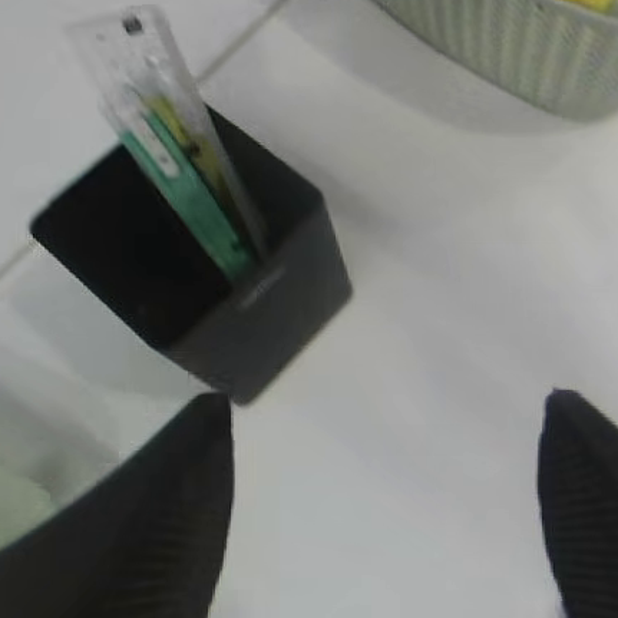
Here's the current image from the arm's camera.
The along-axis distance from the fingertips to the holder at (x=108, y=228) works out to 14.1 cm.
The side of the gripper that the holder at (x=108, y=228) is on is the left.
